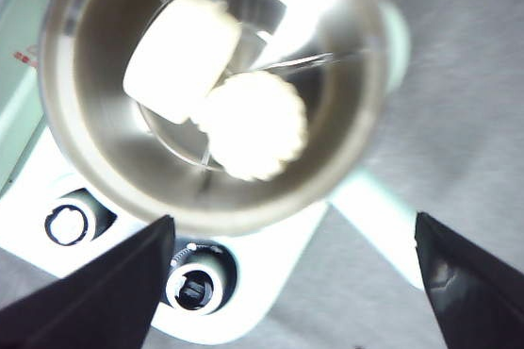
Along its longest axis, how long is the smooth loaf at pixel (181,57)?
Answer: About 6.3 cm.
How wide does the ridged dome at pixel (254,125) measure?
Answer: My estimate is 5.4 cm.
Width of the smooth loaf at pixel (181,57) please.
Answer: About 3.9 cm.
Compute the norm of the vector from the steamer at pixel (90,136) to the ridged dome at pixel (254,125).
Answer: Looks like 7.4 cm.
